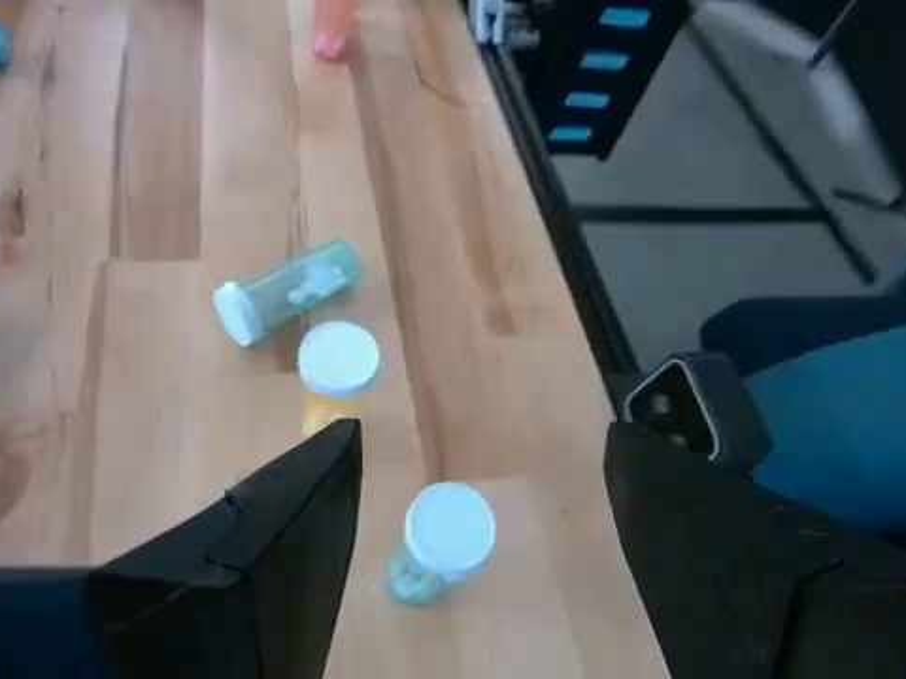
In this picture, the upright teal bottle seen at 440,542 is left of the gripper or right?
Left

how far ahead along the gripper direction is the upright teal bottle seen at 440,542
Approximately 48mm

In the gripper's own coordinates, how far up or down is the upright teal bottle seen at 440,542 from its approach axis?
Down: 57mm

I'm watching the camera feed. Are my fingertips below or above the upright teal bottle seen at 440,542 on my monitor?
Above

